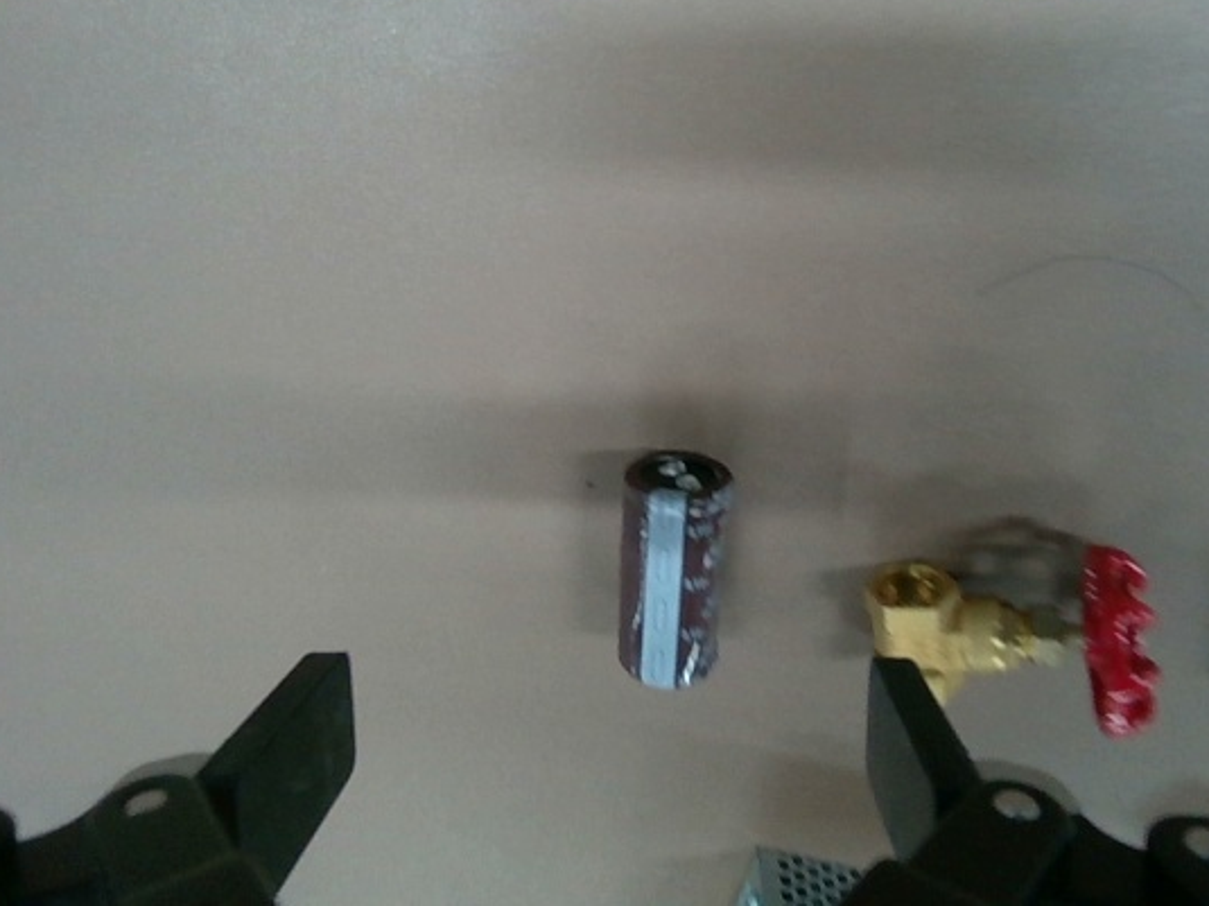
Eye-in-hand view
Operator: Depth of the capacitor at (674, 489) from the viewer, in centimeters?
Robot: Close to 23.6 centimeters.
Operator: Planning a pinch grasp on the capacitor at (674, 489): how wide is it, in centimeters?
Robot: Approximately 2.6 centimeters.
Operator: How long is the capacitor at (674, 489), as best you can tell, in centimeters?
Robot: Somewhere around 6.7 centimeters.
